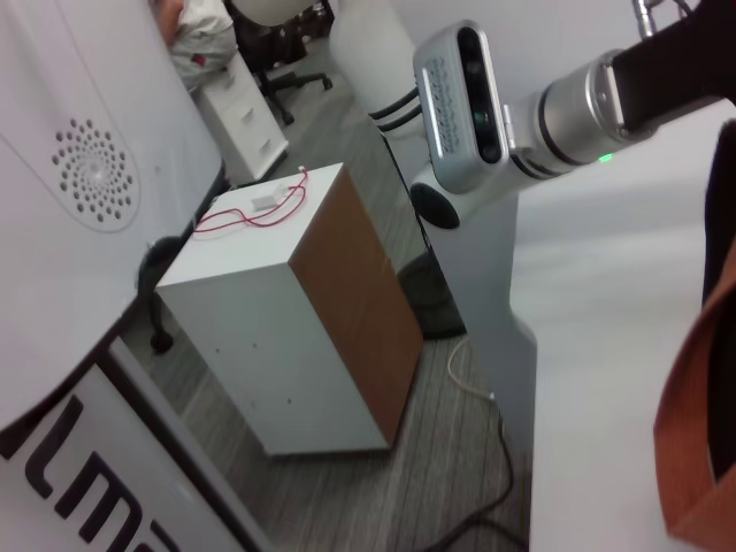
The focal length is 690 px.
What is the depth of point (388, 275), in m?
1.534
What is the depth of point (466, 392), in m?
1.477
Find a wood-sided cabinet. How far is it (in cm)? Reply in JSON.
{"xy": [312, 312], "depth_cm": 120.0}
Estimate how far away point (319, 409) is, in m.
1.387
